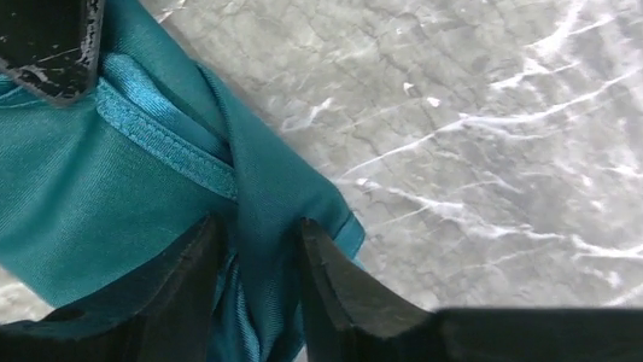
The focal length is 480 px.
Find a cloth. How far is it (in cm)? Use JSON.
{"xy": [72, 194], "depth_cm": 13.7}
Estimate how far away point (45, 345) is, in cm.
4.3
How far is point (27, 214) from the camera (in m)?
0.138
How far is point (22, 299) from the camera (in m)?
0.157
